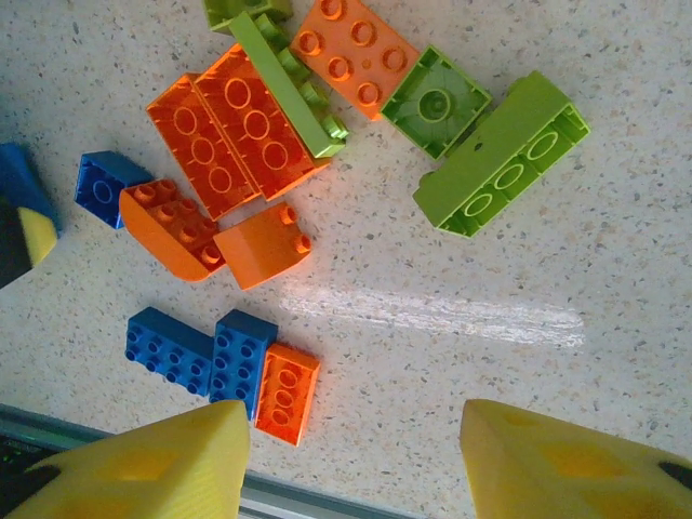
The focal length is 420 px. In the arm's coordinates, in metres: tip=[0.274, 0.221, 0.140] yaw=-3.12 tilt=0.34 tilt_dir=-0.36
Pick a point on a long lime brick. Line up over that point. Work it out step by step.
Long lime brick: at (503, 151)
Going straight down, the gripper lands at: (434, 251)
Gap right in the picture ≈ 0.026 m
Gap up in the picture ≈ 0.050 m
Picture right, in the arm's axes = (cos(yaw), sin(yaw)) = (cos(-3.12), sin(-3.12)) = (-1.000, -0.022)
Picture up, in the arm's axes = (-sin(yaw), cos(yaw)) = (0.022, -1.000)
Move = gap right × picture right + gap up × picture up = 0.026 × (-1.000, -0.022) + 0.050 × (0.022, -1.000) = (-0.025, -0.051) m
Target = tip + move = (0.274, 0.221) + (-0.025, -0.051) = (0.249, 0.170) m
Length of the move = √((-0.025)² + (-0.051)²) = 0.057 m
Already lined up (within 0.02 m)? 0.057 ≥ 0.02, so no
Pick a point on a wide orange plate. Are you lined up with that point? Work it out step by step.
Wide orange plate: at (233, 135)
Going straight down, the gripper lands at: (434, 251)
Gap right in the picture ≈ -0.093 m
Gap up in the picture ≈ 0.055 m
Picture right, in the arm's axes = (cos(yaw), sin(yaw)) = (cos(-3.12), sin(-3.12)) = (-1.000, -0.022)
Picture up, in the arm's axes = (-sin(yaw), cos(yaw)) = (0.022, -1.000)
Move = gap right × picture right + gap up × picture up = -0.093 × (-1.000, -0.022) + 0.055 × (0.022, -1.000) = (0.094, -0.053) m
Target = tip + move = (0.274, 0.221) + (0.094, -0.053) = (0.368, 0.168) m
Length of the move = √(0.094² + (-0.053)²) = 0.108 m
Lined up (within 0.02 m)? 0.108 ≥ 0.02, so no
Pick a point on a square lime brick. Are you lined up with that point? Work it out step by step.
Square lime brick: at (438, 103)
Going straight down, the gripper lands at: (434, 251)
Gap right in the picture ≈ 0.000 m
Gap up in the picture ≈ 0.067 m
Picture right, in the arm's axes = (cos(yaw), sin(yaw)) = (cos(-3.12), sin(-3.12)) = (-1.000, -0.022)
Picture up, in the arm's axes = (-sin(yaw), cos(yaw)) = (0.022, -1.000)
Move = gap right × picture right + gap up × picture up = 0.000 × (-1.000, -0.022) + 0.067 × (0.022, -1.000) = (0.001, -0.067) m
Target = tip + move = (0.274, 0.221) + (0.001, -0.067) = (0.275, 0.154) m
Length of the move = √(0.001² + (-0.067)²) = 0.067 m
Lined up (within 0.02 m)? 0.067 ≥ 0.02, so no
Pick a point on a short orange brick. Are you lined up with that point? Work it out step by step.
Short orange brick: at (283, 391)
Going straight down, the gripper lands at: (434, 251)
Gap right in the picture ≈ -0.085 m
Gap up in the picture ≈ -0.095 m
Picture right, in the arm's axes = (cos(yaw), sin(yaw)) = (cos(-3.12), sin(-3.12)) = (-1.000, -0.022)
Picture up, in the arm's axes = (-sin(yaw), cos(yaw)) = (0.022, -1.000)
Move = gap right × picture right + gap up × picture up = -0.085 × (-1.000, -0.022) + (-0.095) × (0.022, -1.000) = (0.083, 0.097) m
Target = tip + move = (0.274, 0.221) + (0.083, 0.097) = (0.357, 0.318) m
Length of the move = √(0.083² + 0.097²) = 0.128 m
Lined up (within 0.02 m)? 0.128 ≥ 0.02, so no
